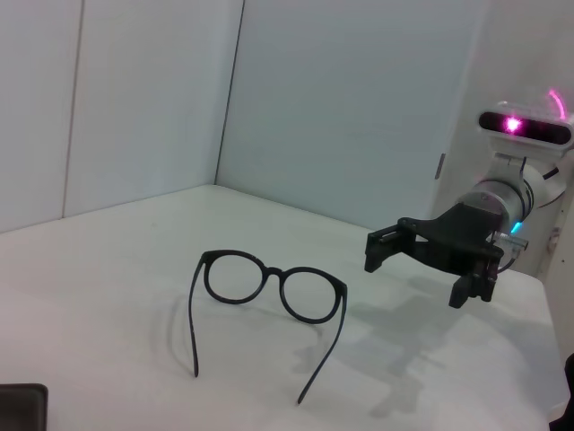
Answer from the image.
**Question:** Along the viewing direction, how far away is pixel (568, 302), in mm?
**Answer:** 1792 mm.

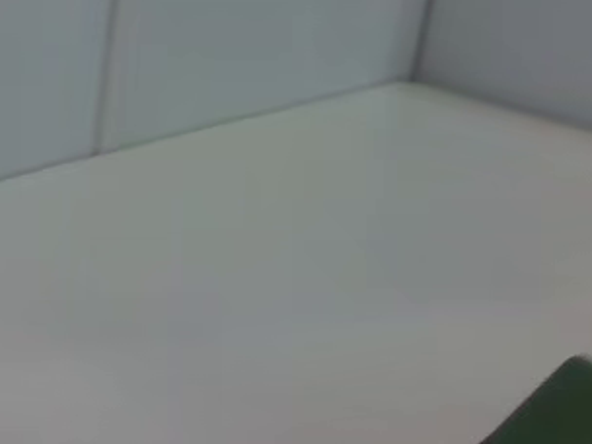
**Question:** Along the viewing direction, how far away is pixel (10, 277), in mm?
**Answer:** 452 mm.

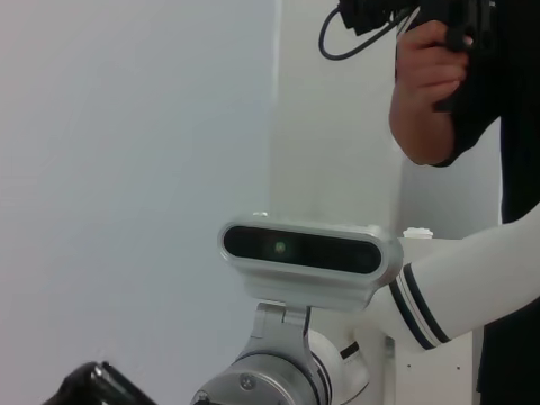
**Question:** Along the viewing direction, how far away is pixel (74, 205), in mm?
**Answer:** 724 mm.

